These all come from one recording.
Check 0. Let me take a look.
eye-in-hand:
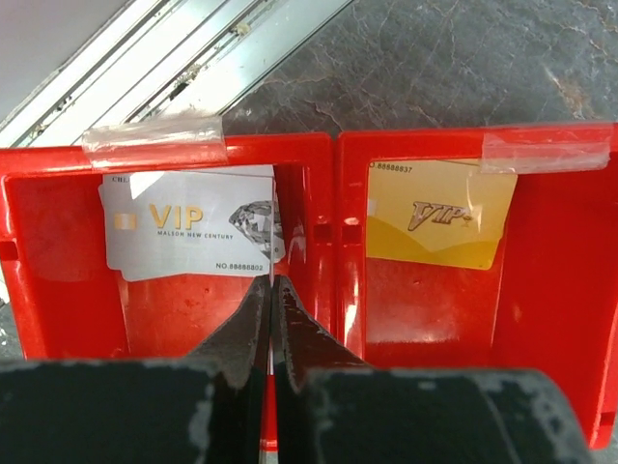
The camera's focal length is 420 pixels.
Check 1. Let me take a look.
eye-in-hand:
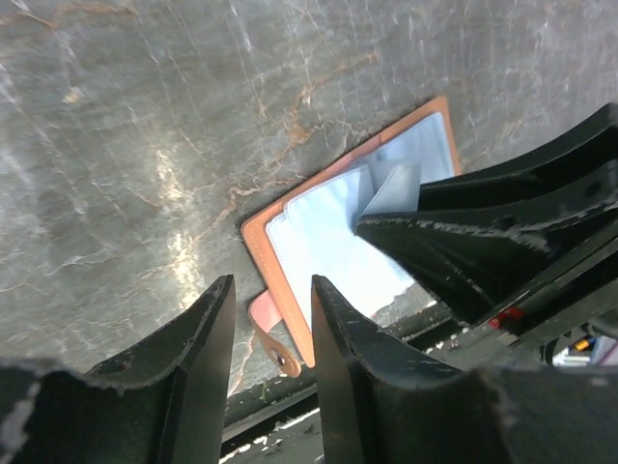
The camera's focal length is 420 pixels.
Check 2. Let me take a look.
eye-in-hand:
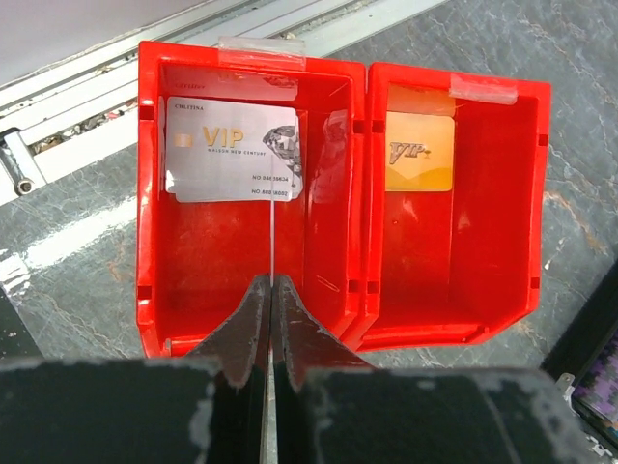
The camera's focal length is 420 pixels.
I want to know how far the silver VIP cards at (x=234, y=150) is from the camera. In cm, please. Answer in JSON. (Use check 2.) {"result_cm": 27.6}
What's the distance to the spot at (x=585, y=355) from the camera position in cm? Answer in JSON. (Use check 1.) {"result_cm": 51.3}
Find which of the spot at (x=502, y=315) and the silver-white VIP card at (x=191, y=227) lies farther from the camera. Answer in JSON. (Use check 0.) {"result": "spot at (x=502, y=315)"}
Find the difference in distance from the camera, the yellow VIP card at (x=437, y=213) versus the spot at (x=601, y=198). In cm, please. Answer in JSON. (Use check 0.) {"result_cm": 4.6}
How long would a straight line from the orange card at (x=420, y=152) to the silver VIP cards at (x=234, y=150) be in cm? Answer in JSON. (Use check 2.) {"result_cm": 13.6}
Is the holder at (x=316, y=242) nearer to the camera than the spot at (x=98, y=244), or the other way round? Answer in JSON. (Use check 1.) {"result": "spot at (x=98, y=244)"}
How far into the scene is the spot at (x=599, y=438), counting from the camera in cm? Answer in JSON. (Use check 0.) {"result_cm": 19.0}
